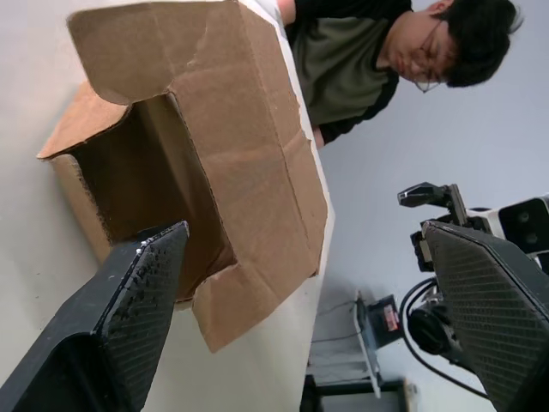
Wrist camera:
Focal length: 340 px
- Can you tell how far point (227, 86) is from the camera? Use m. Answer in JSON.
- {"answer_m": 0.11}
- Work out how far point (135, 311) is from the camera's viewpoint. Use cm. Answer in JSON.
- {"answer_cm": 7}
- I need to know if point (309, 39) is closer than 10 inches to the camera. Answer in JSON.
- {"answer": false}
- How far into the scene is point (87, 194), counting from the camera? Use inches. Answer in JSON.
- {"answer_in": 4}
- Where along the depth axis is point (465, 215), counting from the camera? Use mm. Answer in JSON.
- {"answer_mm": 284}
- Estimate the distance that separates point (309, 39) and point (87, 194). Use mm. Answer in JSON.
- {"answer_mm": 873}
